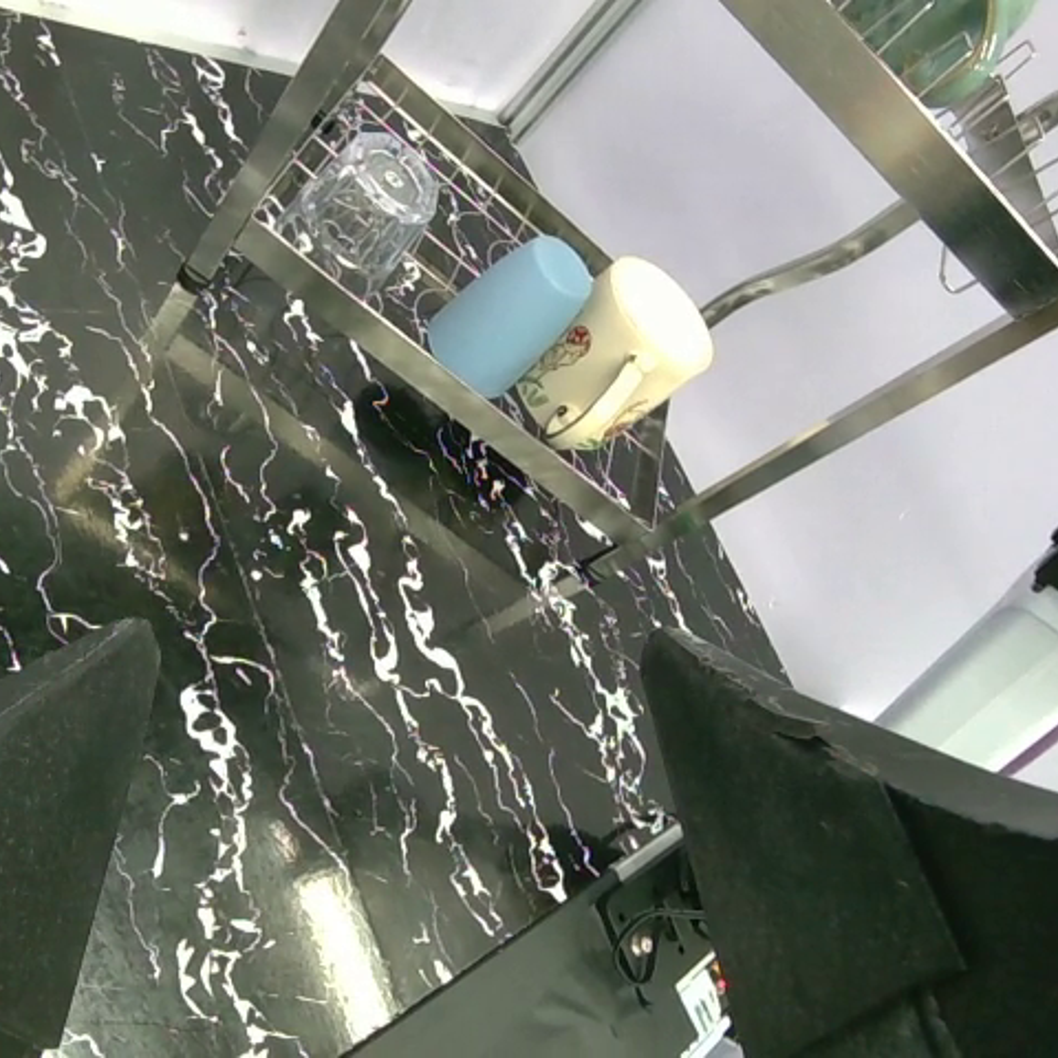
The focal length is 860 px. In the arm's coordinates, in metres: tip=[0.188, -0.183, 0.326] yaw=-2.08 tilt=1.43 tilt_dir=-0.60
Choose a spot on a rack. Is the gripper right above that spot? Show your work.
Rack: at (968, 177)
Where the gripper would land: (3, 885)
Offset right in the picture ~ 0.293 m
Offset up in the picture ~ 0.306 m
Picture right, in the arm's axes = (cos(yaw), sin(yaw)) = (cos(-2.08), sin(-2.08)) = (-0.487, -0.873)
Picture up, in the arm's axes = (-sin(yaw), cos(yaw)) = (0.873, -0.487)
Move = offset right * picture right + offset up * picture up = 0.293 * (-0.487, -0.873) + 0.306 * (0.873, -0.487) = (0.124, -0.405) m
Target = tip + move = (0.188, -0.183) + (0.124, -0.405) = (0.312, -0.588) m
Length of the move = sqrt(0.124**2 + (-0.405)**2) = 0.424 m
Lined up (within 0.02 m)? 0.424 >= 0.02, so no
